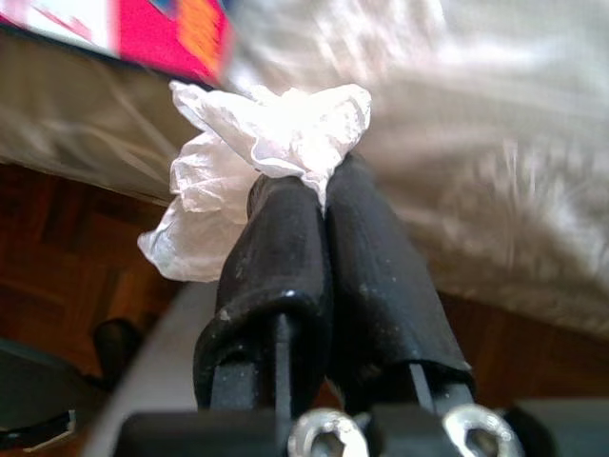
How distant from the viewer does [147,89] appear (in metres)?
0.186

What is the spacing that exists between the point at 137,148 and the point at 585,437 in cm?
21.9

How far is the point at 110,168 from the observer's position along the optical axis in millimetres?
239

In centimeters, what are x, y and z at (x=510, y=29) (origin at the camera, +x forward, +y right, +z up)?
(17.0, 9.4, 8.8)

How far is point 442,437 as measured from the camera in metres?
0.049

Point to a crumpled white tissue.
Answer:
(257, 143)

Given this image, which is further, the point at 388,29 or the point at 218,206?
the point at 388,29

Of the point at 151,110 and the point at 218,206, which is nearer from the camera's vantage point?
the point at 218,206

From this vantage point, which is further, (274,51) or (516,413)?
(274,51)

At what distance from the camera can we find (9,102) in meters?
0.204

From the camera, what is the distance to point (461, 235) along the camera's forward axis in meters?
0.227

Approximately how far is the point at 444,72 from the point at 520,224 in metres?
0.094

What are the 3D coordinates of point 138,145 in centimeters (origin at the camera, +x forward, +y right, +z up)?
(21.0, -9.0, 4.4)

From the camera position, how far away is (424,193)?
8.03 inches

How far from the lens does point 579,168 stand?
0.602 feet

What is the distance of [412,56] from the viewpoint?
0.173 meters

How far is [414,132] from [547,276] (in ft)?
0.457

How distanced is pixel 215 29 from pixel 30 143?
0.143m
